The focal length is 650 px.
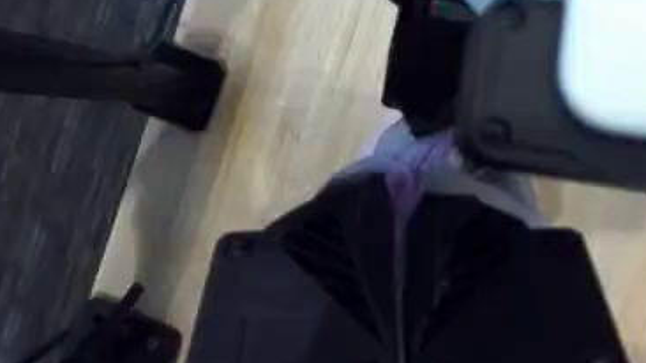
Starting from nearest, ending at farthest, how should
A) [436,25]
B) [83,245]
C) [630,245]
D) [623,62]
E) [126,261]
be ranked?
[623,62], [436,25], [630,245], [126,261], [83,245]

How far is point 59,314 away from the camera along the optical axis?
1.47m

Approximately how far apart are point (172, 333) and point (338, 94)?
0.18 metres

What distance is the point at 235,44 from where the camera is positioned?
410 mm

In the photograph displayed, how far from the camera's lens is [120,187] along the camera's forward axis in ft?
4.65

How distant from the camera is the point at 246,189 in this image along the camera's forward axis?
41.4cm

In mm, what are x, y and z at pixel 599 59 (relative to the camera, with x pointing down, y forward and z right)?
(-19, 96, 43)

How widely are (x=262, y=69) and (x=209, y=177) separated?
0.08 meters

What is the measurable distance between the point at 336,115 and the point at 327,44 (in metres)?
0.04

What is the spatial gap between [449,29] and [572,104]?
0.13m

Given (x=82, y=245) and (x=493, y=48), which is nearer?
(x=493, y=48)

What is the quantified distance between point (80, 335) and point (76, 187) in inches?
42.26

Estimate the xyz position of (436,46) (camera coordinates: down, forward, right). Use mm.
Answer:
(-49, 227, 41)

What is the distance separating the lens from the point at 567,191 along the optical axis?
363 mm

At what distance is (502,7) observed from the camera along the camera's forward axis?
0.10 m

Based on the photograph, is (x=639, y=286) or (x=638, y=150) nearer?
(x=638, y=150)

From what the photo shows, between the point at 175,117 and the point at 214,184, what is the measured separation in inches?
1.90

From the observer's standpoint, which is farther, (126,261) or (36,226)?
(36,226)

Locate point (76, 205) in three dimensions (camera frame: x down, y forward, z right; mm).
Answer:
(48, 1444, -517)

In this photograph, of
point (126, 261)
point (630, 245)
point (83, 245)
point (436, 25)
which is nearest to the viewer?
point (436, 25)

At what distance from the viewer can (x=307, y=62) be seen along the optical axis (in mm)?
399

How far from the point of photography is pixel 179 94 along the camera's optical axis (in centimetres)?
39.7

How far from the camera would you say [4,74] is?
260 mm
